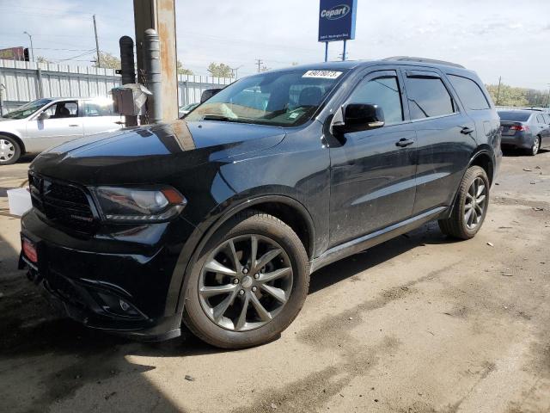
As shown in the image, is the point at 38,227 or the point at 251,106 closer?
the point at 38,227

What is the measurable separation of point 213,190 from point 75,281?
86 cm

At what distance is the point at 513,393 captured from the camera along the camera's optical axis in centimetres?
247

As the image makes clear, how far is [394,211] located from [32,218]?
2.66m

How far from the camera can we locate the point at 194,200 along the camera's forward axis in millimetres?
2373

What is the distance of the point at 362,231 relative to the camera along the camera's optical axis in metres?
3.51

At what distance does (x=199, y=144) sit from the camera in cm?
264

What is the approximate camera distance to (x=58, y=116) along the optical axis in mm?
10789

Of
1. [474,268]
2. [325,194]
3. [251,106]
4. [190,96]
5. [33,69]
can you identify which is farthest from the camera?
[190,96]

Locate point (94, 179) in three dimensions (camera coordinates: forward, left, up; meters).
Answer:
(2.35, 0.93, 0.14)

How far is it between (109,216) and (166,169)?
1.21 ft

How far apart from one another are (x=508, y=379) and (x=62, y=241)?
2.59 metres

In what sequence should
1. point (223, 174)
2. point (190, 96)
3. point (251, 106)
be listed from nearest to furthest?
point (223, 174) < point (251, 106) < point (190, 96)

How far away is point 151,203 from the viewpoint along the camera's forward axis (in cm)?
231

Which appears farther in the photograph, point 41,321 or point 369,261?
point 369,261

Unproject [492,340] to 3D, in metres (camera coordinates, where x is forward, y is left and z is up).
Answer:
(3.03, -1.45, -0.89)

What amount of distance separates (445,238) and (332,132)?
2.81 meters

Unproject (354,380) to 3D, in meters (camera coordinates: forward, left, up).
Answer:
(2.57, -0.45, -0.98)

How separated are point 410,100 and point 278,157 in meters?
1.80

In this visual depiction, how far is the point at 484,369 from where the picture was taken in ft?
8.83

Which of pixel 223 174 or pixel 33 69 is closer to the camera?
pixel 223 174

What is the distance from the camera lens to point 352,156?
10.6 ft

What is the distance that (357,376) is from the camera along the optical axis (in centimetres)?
261
